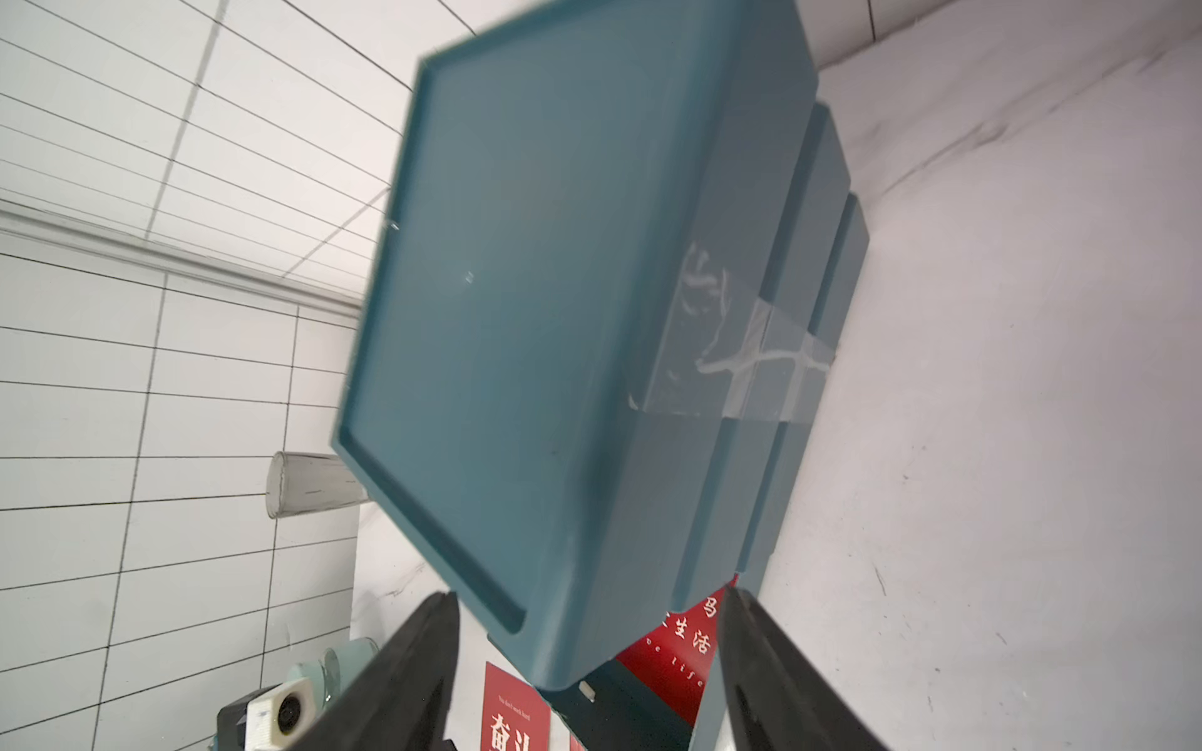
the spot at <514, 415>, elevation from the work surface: 0.222 meters.
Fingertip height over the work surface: 0.238 meters.
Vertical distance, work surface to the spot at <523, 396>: 0.222 meters.
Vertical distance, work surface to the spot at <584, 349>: 0.222 meters.
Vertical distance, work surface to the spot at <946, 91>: 0.000 meters.
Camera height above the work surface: 0.317 meters.
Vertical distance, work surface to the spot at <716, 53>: 0.221 meters.
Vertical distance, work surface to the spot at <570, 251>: 0.223 meters.
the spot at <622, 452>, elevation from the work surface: 0.216 meters.
